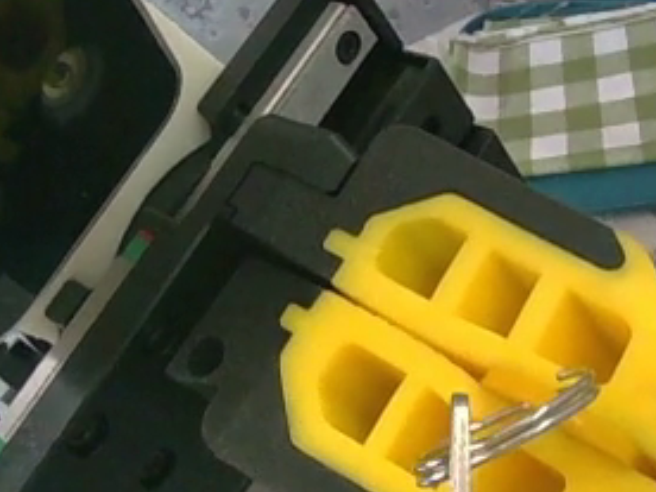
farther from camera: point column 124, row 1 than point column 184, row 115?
Nope.
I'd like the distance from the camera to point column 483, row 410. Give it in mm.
The camera is 118mm from point column 483, row 410.
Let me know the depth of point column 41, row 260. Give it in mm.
126mm.
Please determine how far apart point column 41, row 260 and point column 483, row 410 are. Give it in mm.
60mm
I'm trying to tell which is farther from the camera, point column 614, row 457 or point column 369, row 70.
point column 369, row 70
